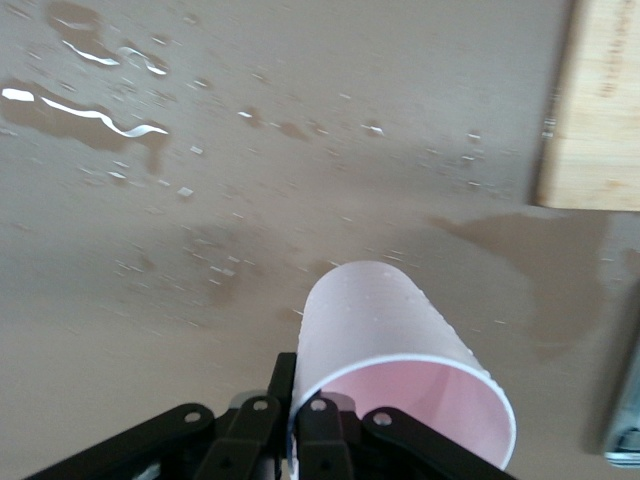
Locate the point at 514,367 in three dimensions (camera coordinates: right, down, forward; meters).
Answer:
(0.182, 0.117, 0.367)

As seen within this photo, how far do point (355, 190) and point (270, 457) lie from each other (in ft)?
0.746

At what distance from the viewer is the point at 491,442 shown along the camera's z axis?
13.4cm

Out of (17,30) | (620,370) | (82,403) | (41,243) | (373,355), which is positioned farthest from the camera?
(620,370)

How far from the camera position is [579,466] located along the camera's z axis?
1.346 feet

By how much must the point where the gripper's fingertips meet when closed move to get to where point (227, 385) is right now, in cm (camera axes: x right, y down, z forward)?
(-7.5, 6.3, 17.9)

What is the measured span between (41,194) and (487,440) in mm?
322

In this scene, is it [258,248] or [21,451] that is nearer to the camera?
[258,248]

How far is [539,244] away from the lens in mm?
333

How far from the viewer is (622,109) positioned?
291mm

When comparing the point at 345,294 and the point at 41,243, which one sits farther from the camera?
the point at 41,243

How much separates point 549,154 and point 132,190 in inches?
12.72

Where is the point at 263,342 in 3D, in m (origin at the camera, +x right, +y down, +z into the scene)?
(-0.052, 0.085, 0.335)

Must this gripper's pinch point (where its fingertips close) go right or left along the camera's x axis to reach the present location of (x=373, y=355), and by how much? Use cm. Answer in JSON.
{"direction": "right", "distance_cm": 2.5}

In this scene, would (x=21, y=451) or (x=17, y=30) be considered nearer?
(x=17, y=30)

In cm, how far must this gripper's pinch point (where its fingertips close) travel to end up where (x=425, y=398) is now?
5.6

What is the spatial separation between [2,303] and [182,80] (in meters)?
0.226

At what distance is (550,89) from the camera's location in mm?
295

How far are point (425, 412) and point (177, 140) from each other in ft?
0.791

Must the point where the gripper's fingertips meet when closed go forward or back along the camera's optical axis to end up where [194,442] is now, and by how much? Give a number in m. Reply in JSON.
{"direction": "back", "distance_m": 0.059}

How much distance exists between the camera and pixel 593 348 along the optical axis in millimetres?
369

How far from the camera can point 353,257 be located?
32.1cm

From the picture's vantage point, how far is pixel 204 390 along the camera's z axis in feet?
1.123

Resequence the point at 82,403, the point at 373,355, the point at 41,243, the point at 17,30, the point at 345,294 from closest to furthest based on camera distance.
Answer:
the point at 373,355 → the point at 345,294 → the point at 17,30 → the point at 41,243 → the point at 82,403

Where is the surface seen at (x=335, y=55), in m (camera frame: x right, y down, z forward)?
(0.009, -0.135, 0.276)

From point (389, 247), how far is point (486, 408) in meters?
0.192

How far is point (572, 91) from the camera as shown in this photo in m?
0.285
